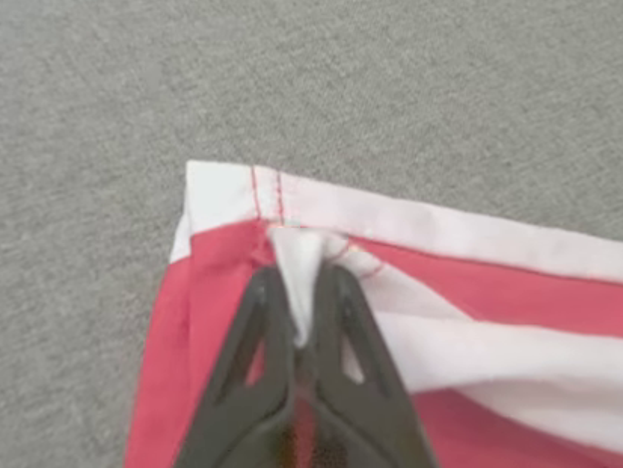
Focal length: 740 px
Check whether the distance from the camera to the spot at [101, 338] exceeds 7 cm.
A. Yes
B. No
A
